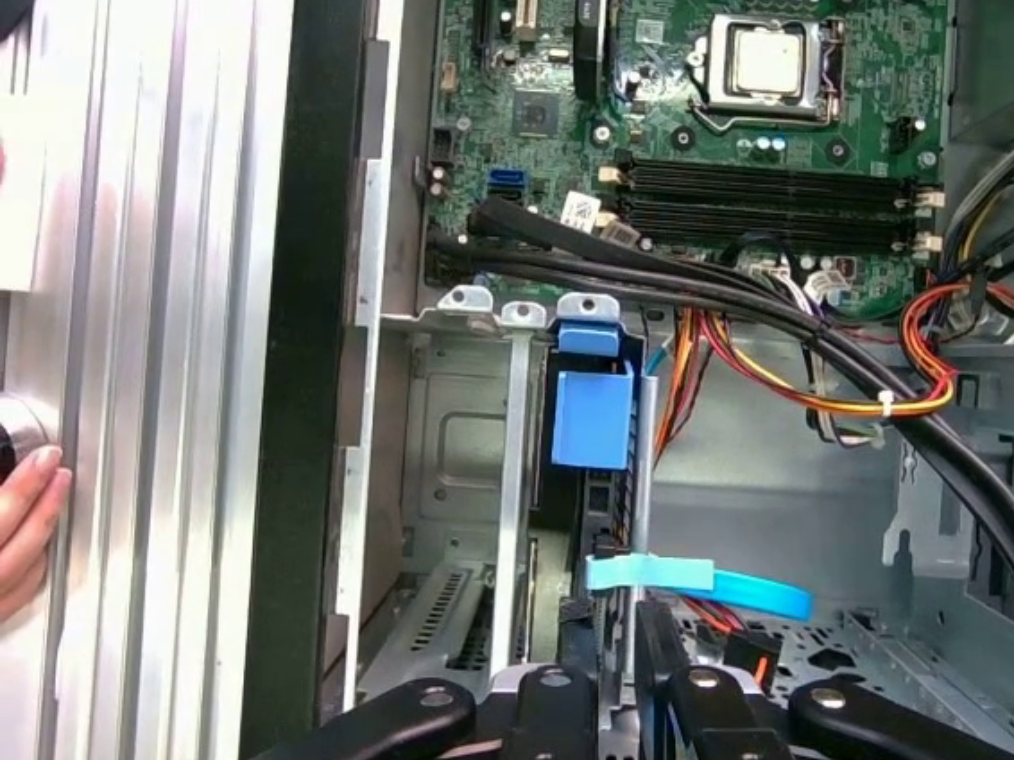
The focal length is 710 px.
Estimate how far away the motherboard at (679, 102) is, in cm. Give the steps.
Physical size ≈ 24.4 cm
Opposite edges: (436, 90), (943, 115)
Size in pixels = sqrt((943 - 436)^2 + (115 - 90)^2) = 508 px
Depth = focal length * physical size / size in pixels = 710 * 24.4 / 508 = 34.1 cm
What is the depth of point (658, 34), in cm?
33.9
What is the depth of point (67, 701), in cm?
34.8
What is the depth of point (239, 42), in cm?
35.5
